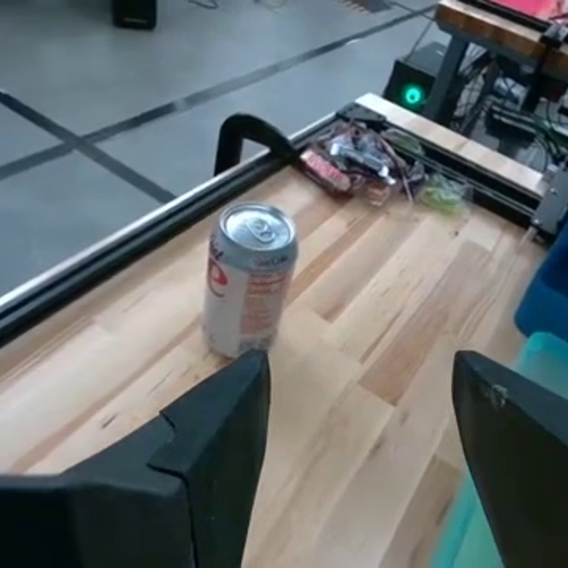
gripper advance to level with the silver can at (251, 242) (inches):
9.9
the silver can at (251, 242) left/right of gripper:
left
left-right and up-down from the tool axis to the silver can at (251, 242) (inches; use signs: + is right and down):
[-2.3, 1.4]
